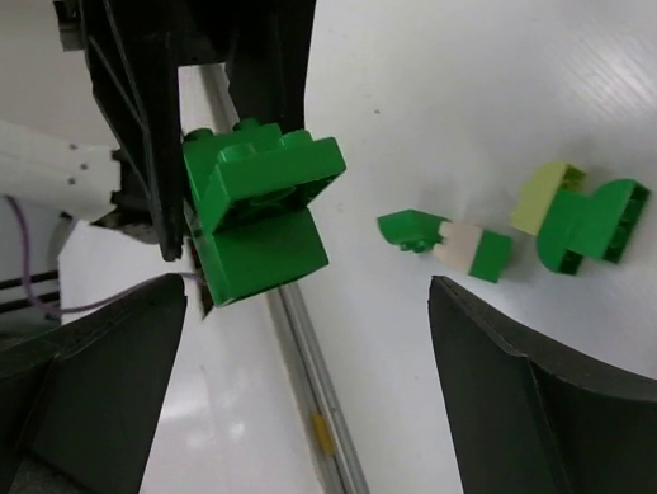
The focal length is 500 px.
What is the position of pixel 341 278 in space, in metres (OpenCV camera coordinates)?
(0.012, 0.028, 0.454)

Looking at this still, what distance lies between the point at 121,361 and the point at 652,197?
29.4 centimetres

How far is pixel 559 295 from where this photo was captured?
314 mm

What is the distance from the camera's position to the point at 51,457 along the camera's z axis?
79 mm

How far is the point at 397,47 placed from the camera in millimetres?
433

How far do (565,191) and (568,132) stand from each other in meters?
0.055

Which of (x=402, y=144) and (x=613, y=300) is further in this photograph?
(x=402, y=144)

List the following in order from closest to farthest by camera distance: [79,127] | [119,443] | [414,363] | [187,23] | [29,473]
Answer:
[29,473] → [119,443] → [187,23] → [414,363] → [79,127]

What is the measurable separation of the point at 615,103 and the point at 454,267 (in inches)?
5.53

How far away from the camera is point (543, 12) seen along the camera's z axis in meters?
0.339

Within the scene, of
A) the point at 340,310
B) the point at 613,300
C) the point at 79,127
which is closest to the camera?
the point at 613,300

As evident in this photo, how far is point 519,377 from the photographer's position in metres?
0.081

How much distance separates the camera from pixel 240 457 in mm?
530

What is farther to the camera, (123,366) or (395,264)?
(395,264)

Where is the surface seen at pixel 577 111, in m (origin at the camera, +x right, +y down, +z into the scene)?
(0.161, -0.088, 0.316)

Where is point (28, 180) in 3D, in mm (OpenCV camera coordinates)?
(-262, -57, 426)

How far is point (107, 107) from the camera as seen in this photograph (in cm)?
17.0

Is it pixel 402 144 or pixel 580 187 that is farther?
pixel 402 144

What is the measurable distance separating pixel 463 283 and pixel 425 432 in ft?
0.374

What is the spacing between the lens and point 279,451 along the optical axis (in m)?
0.482

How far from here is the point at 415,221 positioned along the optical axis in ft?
1.144

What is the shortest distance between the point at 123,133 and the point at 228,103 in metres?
0.485

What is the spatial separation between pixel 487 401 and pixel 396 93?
371mm
